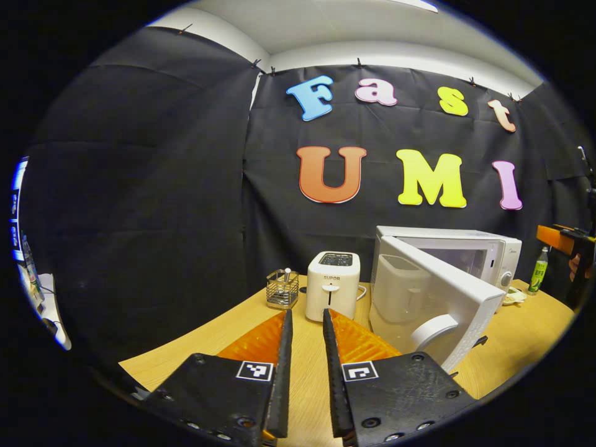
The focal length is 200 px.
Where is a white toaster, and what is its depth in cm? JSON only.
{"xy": [333, 269], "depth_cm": 40.6}
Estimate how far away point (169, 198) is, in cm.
57.7
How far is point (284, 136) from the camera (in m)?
0.858
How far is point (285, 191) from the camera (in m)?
0.853
